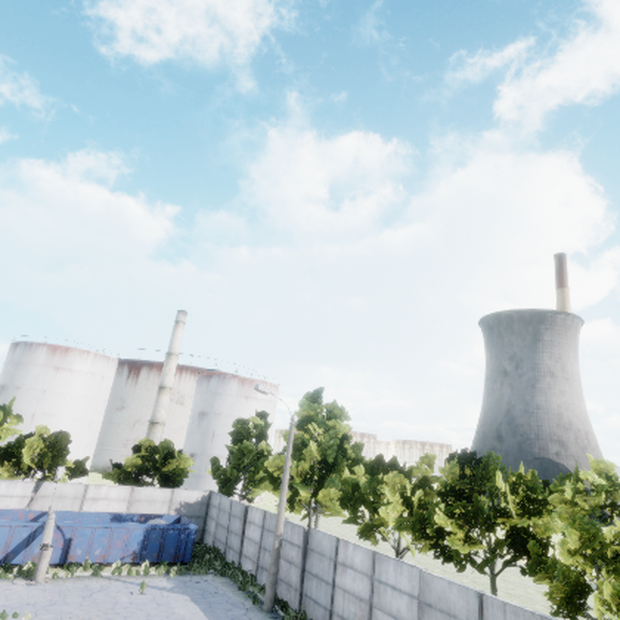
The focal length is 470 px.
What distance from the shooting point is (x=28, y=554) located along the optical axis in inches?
1087

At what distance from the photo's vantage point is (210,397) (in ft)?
239

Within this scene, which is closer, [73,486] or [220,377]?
[73,486]

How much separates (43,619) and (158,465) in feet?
62.8

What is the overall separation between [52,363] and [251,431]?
35525mm

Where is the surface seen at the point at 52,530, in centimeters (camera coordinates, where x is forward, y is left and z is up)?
(2718, 1351, -1170)

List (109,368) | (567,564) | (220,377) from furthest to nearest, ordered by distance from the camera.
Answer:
(220,377), (109,368), (567,564)

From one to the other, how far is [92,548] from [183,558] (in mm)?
5295

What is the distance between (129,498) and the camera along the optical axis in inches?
1441

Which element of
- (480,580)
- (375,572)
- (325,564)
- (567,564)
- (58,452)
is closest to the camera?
(567,564)

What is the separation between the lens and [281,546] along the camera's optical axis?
24379 mm

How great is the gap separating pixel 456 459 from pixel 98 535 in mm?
21119

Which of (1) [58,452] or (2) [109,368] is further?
(2) [109,368]

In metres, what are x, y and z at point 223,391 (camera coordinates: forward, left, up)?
(72.50, 12.41, -12.12)

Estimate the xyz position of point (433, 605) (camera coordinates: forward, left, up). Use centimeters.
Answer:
(1565, -410, -963)

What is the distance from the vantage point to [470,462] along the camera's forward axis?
21.6 m

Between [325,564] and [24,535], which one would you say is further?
[24,535]

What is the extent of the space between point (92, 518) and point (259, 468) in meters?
12.6

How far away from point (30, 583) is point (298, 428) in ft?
49.3

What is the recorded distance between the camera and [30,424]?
60537 millimetres

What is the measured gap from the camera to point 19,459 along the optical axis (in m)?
35.0

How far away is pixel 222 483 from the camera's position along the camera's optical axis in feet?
129

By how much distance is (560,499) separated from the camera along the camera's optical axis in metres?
17.2
